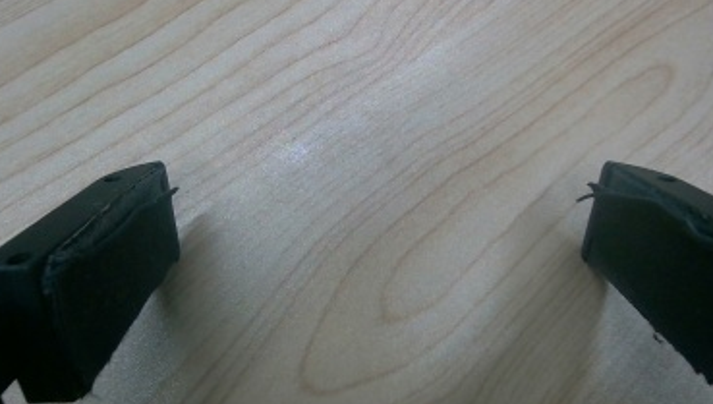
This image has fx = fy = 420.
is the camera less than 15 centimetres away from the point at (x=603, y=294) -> Yes
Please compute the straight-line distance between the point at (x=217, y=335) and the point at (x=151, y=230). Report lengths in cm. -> 3 centimetres
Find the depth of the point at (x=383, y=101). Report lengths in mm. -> 110 millimetres
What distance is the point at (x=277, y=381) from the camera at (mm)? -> 87 millimetres
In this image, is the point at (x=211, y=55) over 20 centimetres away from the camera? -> No
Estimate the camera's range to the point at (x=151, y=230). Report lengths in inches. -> 3 inches
